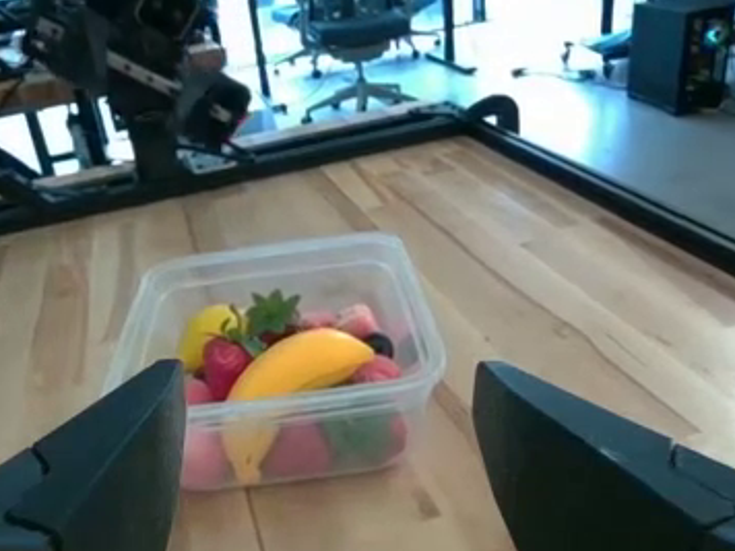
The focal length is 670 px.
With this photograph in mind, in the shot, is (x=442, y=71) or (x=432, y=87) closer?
(x=432, y=87)

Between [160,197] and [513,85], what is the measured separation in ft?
11.046

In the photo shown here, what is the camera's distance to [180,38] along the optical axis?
54.0cm

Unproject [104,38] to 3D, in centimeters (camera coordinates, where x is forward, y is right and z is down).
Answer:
(51.6, -21.1, -19.1)

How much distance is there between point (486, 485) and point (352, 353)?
92mm

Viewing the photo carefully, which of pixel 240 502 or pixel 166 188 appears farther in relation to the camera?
pixel 166 188

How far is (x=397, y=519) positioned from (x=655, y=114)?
3310 millimetres

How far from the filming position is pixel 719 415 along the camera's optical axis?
372mm

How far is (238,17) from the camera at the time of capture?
11.521 feet

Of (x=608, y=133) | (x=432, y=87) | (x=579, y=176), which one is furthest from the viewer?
(x=432, y=87)

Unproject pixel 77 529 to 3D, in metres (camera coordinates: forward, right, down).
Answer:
(0.058, -0.026, 0.023)

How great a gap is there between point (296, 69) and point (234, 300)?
3.516m

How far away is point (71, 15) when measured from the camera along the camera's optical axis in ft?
1.642

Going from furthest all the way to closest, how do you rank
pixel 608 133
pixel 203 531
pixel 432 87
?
pixel 432 87 > pixel 608 133 > pixel 203 531

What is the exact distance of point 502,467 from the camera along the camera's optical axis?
0.100 metres

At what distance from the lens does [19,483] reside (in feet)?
0.201

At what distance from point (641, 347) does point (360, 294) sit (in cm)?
17.4

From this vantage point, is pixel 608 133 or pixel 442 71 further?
pixel 442 71

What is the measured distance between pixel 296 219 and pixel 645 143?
257.4 centimetres

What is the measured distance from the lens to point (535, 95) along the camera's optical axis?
3699 millimetres

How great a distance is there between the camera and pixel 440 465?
0.351 m

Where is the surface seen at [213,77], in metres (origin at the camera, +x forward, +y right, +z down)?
(0.558, -0.131, -0.168)

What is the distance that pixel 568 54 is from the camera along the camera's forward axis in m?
3.880
